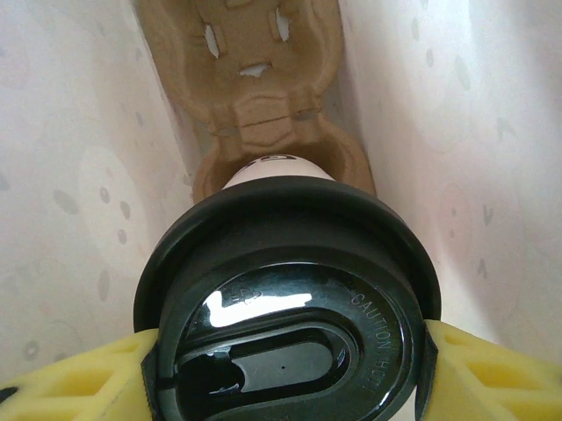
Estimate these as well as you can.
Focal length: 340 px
distance from camera to pixel 376,395?
A: 2.3 centimeters B: 4.6 centimeters C: 9.1 centimeters D: 1.1 centimeters
C
depth of pixel 109,398
A: 6.1 centimeters B: 12.8 centimeters
A
What is the depth value of pixel 304,267?
A: 2.4 centimeters B: 7.9 centimeters C: 4.3 centimeters D: 1.3 centimeters
B
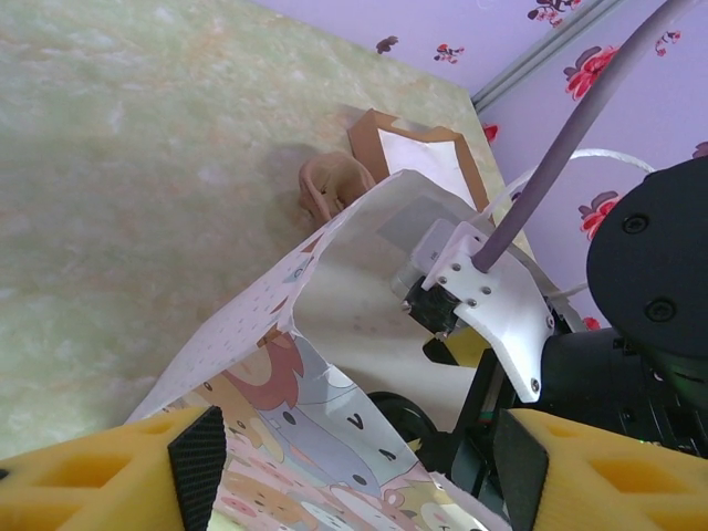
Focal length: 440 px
distance from camera to pixel 153,350?
A: 4.0 centimeters B: 8.4 centimeters C: 36.4 centimeters D: 17.5 centimeters
C
depth of pixel 592,71
A: 124.3 centimeters B: 81.6 centimeters
B
What is the depth value of pixel 34,371?
A: 47.4 centimeters B: 31.1 centimeters C: 72.2 centimeters
B
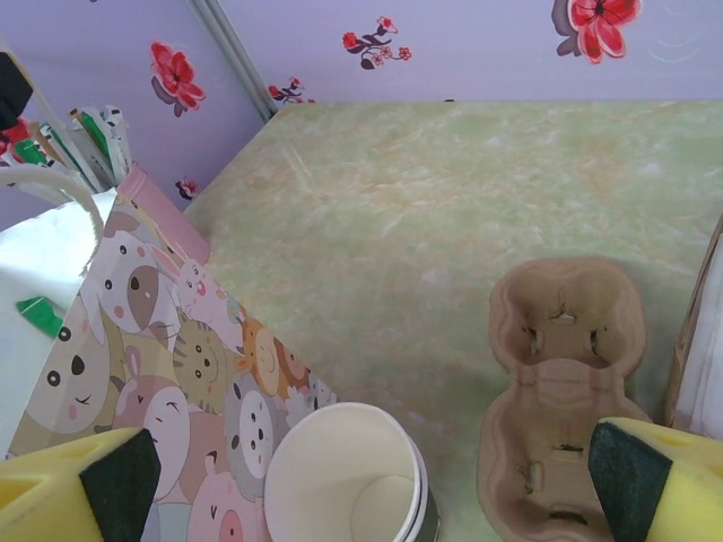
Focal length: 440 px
distance from camera to pixel 669,46?
A: 24.6 centimeters B: 13.2 centimeters C: 45.7 centimeters
C
depth of pixel 389,471
A: 19.2 centimeters B: 32.2 centimeters
B
What is the depth value of pixel 89,145?
A: 26.3 centimeters B: 218.6 centimeters C: 53.2 centimeters D: 107.9 centimeters
C
